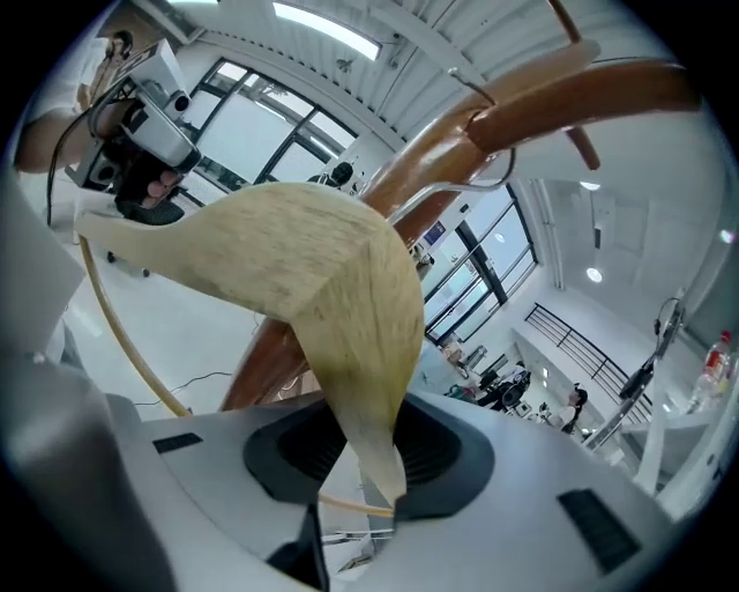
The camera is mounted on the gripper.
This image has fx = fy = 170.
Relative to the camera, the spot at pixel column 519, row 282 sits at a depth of 3.99 m.
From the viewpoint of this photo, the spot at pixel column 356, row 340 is 0.06 m away.
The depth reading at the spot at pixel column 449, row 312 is 4.15 m.
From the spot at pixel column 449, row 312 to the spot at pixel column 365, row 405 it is 4.55 m.
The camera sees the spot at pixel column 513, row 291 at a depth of 4.06 m.
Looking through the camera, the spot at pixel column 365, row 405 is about 0.07 m away.
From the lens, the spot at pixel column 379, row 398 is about 0.07 m away.
